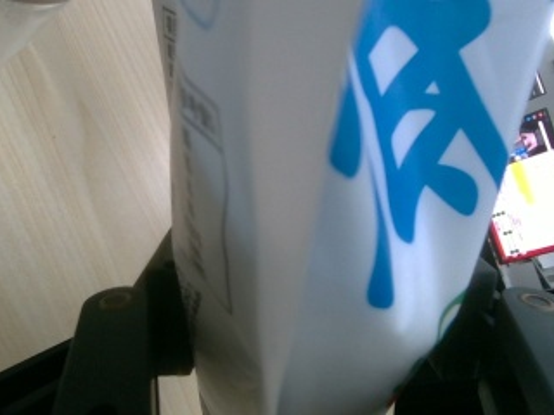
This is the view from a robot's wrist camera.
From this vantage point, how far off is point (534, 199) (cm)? 168.9 centimetres
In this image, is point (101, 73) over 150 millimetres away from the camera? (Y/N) Y
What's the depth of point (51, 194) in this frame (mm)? 148 millimetres
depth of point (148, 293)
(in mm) 74 millimetres
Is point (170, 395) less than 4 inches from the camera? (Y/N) N
